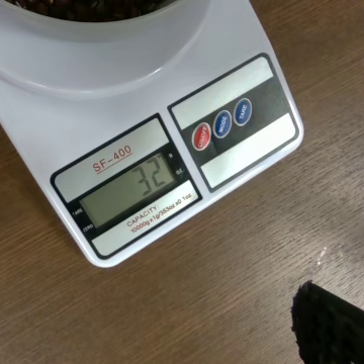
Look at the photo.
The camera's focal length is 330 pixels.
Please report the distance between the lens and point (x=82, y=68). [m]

roughly 0.153m

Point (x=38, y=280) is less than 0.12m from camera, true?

no

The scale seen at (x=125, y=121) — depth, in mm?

roughly 172mm

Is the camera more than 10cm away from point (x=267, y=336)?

yes

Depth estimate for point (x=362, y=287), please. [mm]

roughly 246mm

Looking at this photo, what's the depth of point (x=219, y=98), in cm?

roughly 18.9cm

